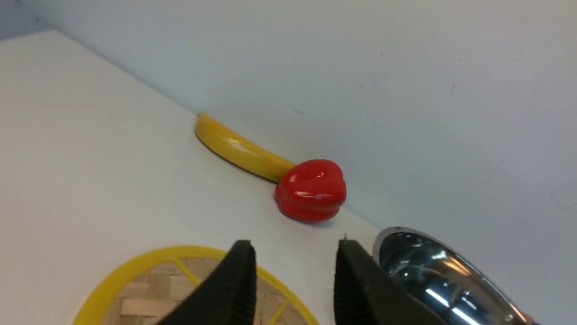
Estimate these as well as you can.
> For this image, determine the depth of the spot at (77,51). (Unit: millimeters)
about 517 millimeters
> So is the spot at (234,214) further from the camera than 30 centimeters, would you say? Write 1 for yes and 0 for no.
1
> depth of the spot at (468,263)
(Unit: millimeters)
about 527 millimeters
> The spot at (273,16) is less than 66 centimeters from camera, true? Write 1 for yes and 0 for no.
1
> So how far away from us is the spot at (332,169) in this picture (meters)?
about 0.51 meters
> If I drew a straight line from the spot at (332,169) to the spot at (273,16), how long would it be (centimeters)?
about 20 centimeters
